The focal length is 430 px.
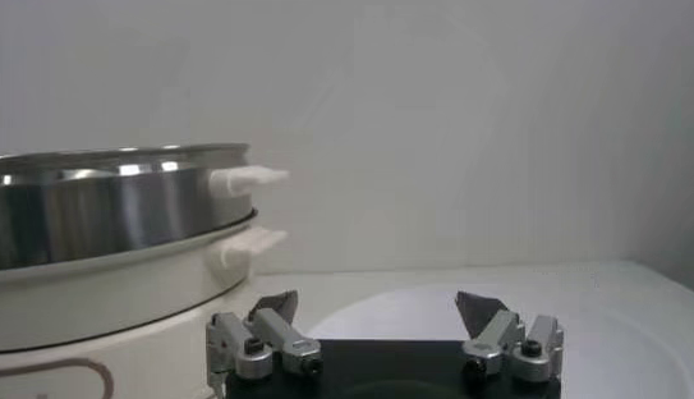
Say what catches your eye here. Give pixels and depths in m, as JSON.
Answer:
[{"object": "steamer", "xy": [86, 214], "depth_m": 0.293}]

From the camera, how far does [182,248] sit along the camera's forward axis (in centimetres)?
32.8

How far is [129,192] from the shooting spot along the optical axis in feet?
0.999

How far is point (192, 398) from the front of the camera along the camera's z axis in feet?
1.128

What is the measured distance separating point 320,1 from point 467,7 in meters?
0.230

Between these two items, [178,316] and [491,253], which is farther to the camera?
[491,253]

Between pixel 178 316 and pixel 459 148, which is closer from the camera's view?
pixel 178 316

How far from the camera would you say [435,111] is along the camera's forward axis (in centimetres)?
67.7

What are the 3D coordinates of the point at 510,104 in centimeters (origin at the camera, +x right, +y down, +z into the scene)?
(25.8, -15.0, 66.1)

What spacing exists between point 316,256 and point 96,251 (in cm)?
45.9

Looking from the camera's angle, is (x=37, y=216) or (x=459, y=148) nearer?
(x=37, y=216)

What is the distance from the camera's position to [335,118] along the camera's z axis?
699 millimetres

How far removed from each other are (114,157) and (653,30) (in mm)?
734

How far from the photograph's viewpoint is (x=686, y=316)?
46.5cm

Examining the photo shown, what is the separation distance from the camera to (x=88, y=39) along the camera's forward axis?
0.732 meters

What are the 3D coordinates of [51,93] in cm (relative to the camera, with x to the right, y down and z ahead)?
(-51.9, -18.5, 75.6)

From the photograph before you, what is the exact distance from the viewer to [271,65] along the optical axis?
27.56 inches

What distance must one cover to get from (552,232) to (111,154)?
63.5 cm
